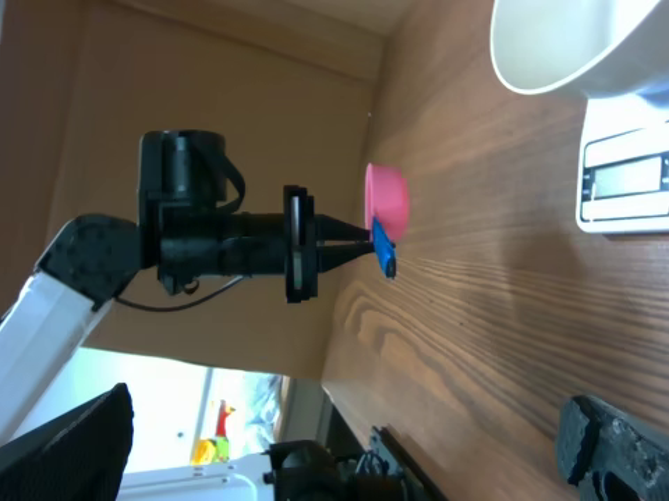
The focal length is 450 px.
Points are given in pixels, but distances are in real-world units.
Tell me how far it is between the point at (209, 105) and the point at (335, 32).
About 30.8 centimetres
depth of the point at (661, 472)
About 6.5 centimetres
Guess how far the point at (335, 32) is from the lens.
About 95.9 centimetres
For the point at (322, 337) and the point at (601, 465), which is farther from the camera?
The point at (322, 337)
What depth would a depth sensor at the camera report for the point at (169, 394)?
About 229.2 centimetres
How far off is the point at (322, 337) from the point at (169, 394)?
About 162.3 centimetres
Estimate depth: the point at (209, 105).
About 91.9 centimetres
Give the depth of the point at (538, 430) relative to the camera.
About 33.1 centimetres
